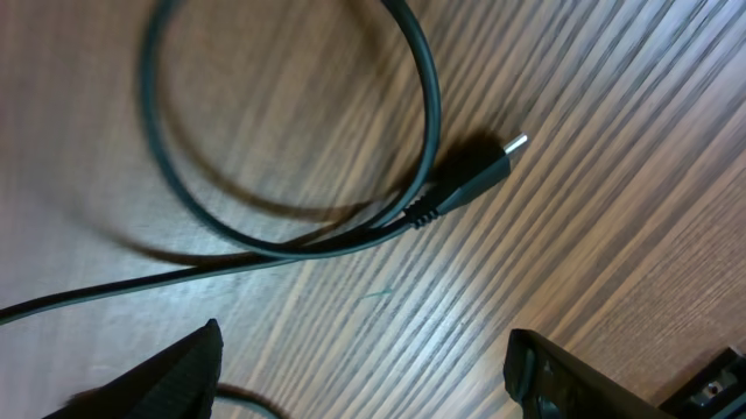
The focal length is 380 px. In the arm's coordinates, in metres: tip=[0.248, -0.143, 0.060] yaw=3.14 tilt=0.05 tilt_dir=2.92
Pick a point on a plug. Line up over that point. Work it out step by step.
Plug: pixel (478, 168)
Where the gripper would land: (361, 218)
Gap right in the image ≈ 0.045 m
Gap up in the image ≈ 0.025 m
Image right, in the arm's axes = (cos(yaw), sin(yaw)) = (cos(3.14), sin(3.14)) = (-1.000, 0.002)
Image up, in the arm's axes = (-sin(yaw), cos(yaw)) = (-0.002, -1.000)
Move = gap right * image right + gap up * image up = 0.045 * (-1.000, 0.002) + 0.025 * (-0.002, -1.000) = (-0.045, -0.025) m
New position = tip + move = (0.248, -0.143) + (-0.045, -0.025) = (0.203, -0.168) m
Length of the move = sqrt((-0.045)^2 + (-0.025)^2) = 0.051 m
Already lined up (within 0.02 m)? 0.051 >= 0.02, so no
